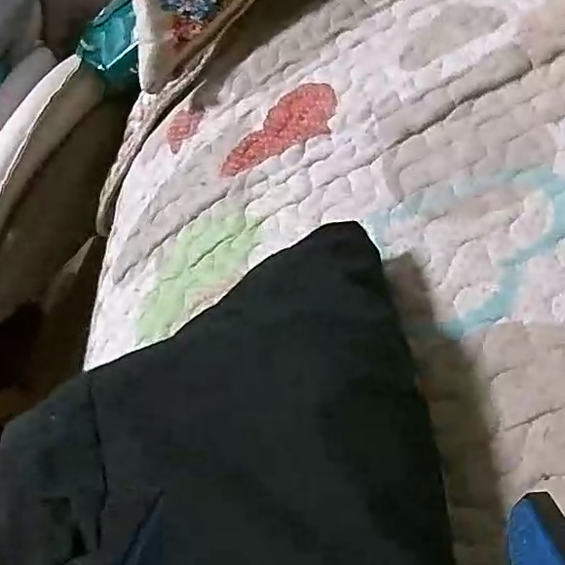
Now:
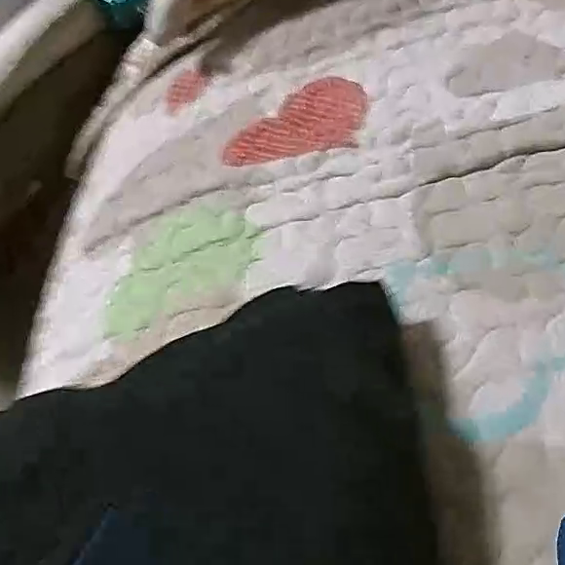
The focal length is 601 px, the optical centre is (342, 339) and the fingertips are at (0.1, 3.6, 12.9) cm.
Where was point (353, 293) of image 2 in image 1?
[332, 232]
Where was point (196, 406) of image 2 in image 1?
[206, 362]
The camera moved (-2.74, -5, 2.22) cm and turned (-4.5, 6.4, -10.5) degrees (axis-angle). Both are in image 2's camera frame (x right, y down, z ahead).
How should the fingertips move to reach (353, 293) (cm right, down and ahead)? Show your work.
Match in image 1: (332, 232)
Lens distortion: small
With the camera's turn undone = (332, 232) rotated by (4.5, -6.4, 10.5) degrees = (289, 176)
Disparity in y = 176 − 293 = -117 px
Pixels from centre = 176 − 339 = -163 px
Depth = (focal length × move down − pixels from centre × move ahead) / disparity = (601 × (-5) − (-163) × 2.22) / (-117) = (-3005 − (-361.86)) / (-117) = -2643.14 / (-117) = 22.6 cm
Right of the camera = (x − centre x) × depth / focal length = (353 − 342) × 22.6 / 601 = 0.4 cm
Down from the camera = (y − centre y) × depth / focal length = (293 − 339) × 22.6 / 601 = -1.7 cm
Offset = (right, down, depth) − fingertips = (0.4, -1.7, 22.6) − (0.1, 3.6, 12.9) = (0.3, -5.3, 9.7) cm
Between the fingers? no
